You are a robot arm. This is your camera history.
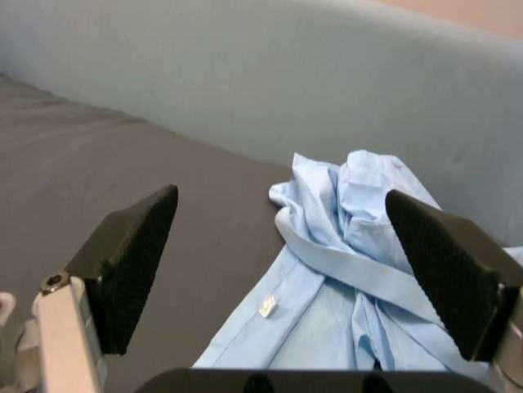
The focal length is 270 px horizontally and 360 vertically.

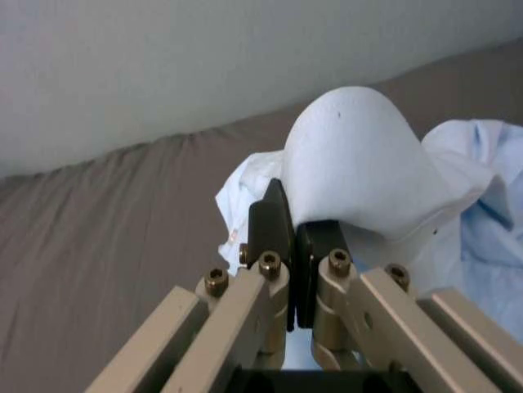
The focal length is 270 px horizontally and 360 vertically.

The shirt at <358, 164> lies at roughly 4.8 inches from the camera.
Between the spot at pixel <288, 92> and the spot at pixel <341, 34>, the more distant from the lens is the spot at pixel <288, 92>.
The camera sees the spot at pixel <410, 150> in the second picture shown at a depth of 5.0 inches.
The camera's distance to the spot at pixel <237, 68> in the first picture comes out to 28.7 inches.
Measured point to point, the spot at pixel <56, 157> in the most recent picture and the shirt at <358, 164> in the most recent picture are 34.5 inches apart.
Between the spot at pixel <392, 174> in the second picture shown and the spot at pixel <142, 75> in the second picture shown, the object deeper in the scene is the spot at pixel <142, 75> in the second picture shown.
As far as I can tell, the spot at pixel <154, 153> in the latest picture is 25.8 inches from the camera.
